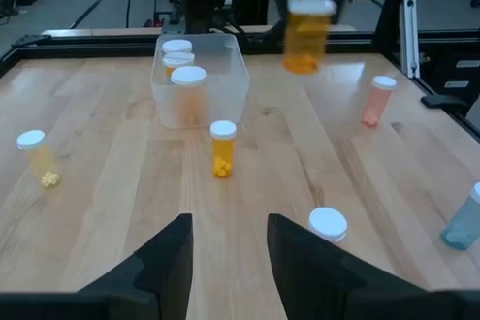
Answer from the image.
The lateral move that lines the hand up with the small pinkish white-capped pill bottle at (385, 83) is 21.4 centimetres right.
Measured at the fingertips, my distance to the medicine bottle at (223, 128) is 22.0 centimetres.
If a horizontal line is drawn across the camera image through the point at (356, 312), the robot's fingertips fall above it.
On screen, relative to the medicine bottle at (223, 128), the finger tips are lower.
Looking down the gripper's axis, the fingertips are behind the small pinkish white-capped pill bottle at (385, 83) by 30.5 centimetres.
